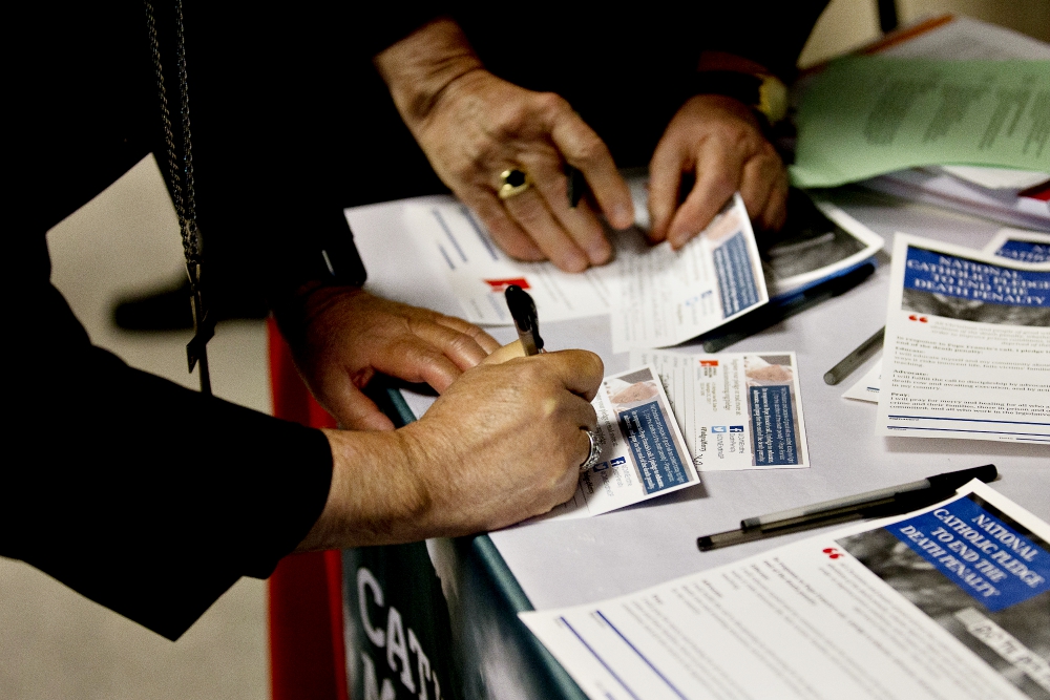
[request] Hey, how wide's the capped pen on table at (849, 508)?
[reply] Roughly 0.4 inches
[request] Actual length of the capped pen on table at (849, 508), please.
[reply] Roughly 5.4 inches
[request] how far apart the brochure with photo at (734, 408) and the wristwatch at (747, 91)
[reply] Roughly 11.3 inches
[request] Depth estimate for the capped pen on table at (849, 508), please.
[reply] Roughly 23.4 inches
